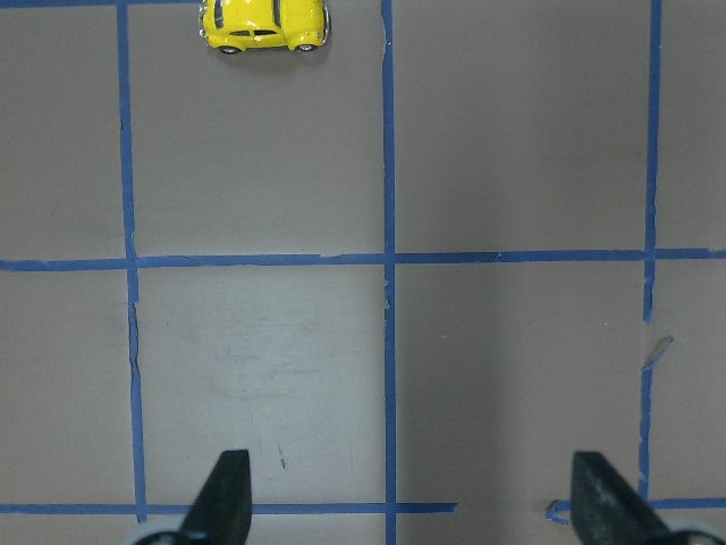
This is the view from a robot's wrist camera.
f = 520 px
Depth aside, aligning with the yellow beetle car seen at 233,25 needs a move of 12.7 cm left and 24.0 cm up.
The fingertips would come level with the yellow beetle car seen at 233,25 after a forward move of 31.8 cm.
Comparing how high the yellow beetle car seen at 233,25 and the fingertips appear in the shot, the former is higher.
